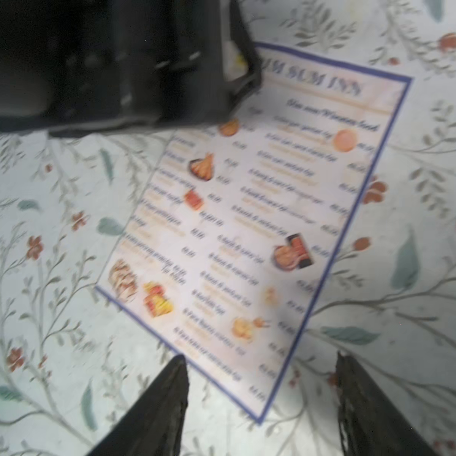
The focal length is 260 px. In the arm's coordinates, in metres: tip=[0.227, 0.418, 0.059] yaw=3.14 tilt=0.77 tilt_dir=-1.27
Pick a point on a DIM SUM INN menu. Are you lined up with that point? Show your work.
DIM SUM INN menu: at (217, 265)
Spot straight below the gripper: (292, 347)
Error right in the picture ~ -0.046 m
Error up in the picture ~ 0.042 m
Picture right, in the arm's axes = (cos(yaw), sin(yaw)) = (cos(3.14), sin(3.14)) = (-1.000, 0.002)
Picture up, in the arm's axes = (-sin(yaw), cos(yaw)) = (-0.002, -1.000)
Move = error right * picture right + error up * picture up = -0.046 * (-1.000, 0.002) + 0.042 * (-0.002, -1.000) = (0.046, -0.042) m
New position = tip + move = (0.227, 0.418) + (0.046, -0.042) = (0.273, 0.376) m
Length of the move = sqrt(0.046**2 + (-0.042)**2) = 0.062 m
Lined up (within 0.02 m)? 0.062 >= 0.02, so no
